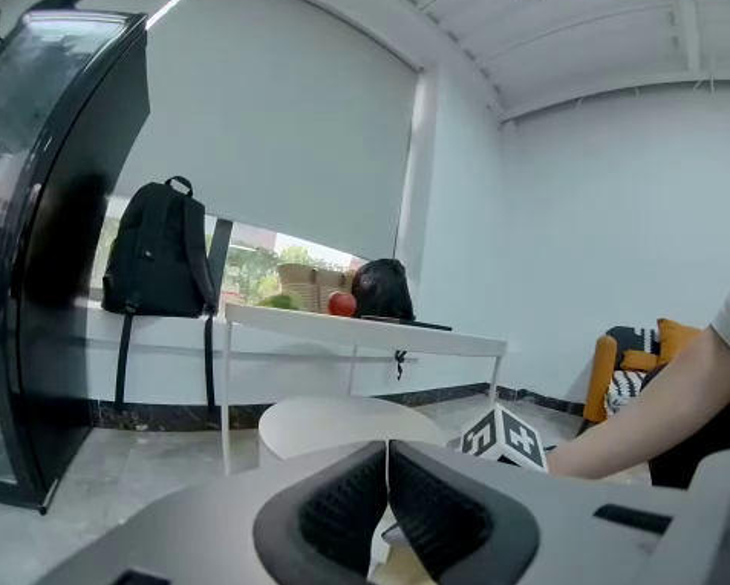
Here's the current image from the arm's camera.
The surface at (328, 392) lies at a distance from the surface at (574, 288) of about 188cm.
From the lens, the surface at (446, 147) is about 144cm away.
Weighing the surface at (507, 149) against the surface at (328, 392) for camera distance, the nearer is the surface at (328, 392).
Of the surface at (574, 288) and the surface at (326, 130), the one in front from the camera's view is the surface at (326, 130).
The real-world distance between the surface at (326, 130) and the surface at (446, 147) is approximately 80cm.
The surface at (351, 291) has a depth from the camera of 112cm.
